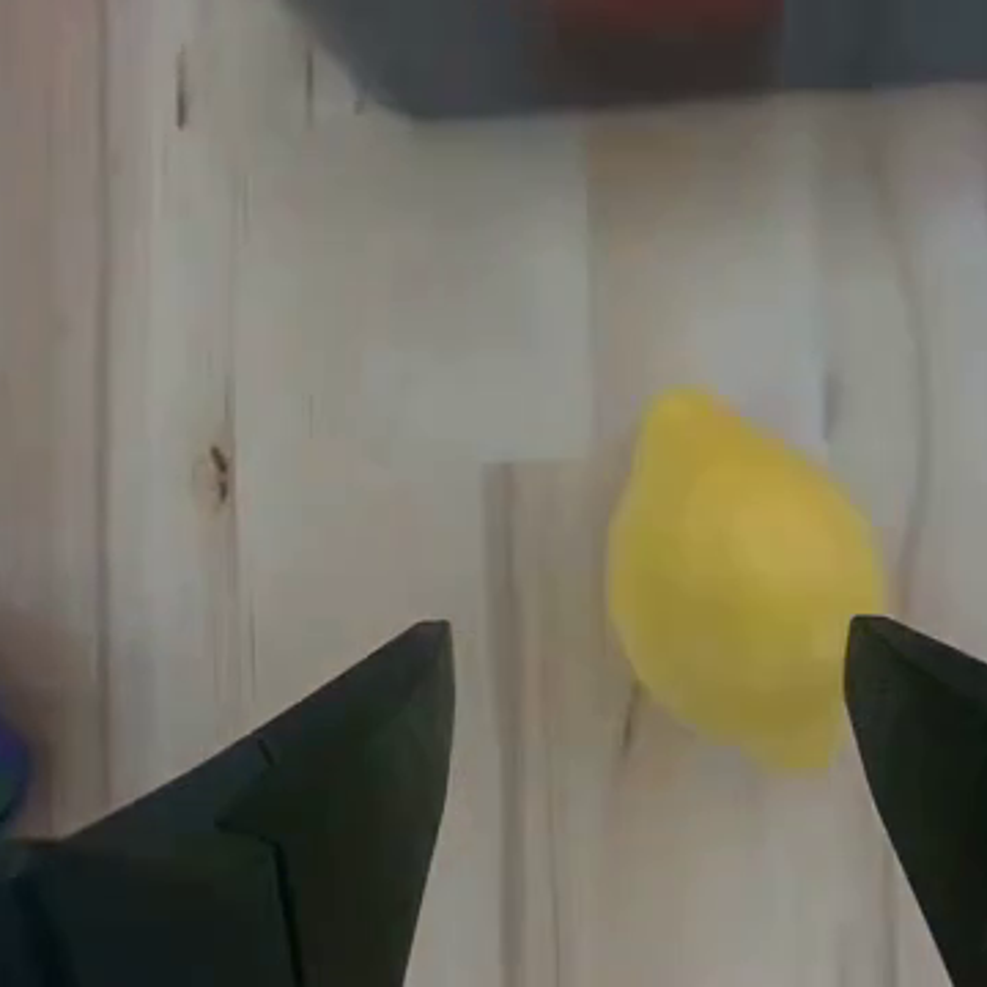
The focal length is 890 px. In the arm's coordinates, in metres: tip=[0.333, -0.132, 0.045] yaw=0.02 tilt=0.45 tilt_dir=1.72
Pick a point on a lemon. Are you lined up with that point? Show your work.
Lemon: pixel (744, 615)
Where the gripper would land: (643, 623)
Error right in the image ≈ 0.013 m
Error up in the image ≈ 0.003 m
Image right, in the arm's axes = (cos(yaw), sin(yaw)) = (cos(0.02), sin(0.02)) = (1.000, 0.020)
Image up, in the arm's axes = (-sin(yaw), cos(yaw)) = (-0.020, 1.000)
Move = error right × image right + error up × image up = 0.013 × (1.000, 0.020) + 0.003 × (-0.020, 1.000) = (0.013, 0.003) m
New position = tip + move = (0.333, -0.132) + (0.013, 0.003) = (0.346, -0.129) m
Length of the move = √(0.013² + 0.003²) = 0.013 m
Lined up (within 0.02 m)? 0.013 < 0.02, so yes
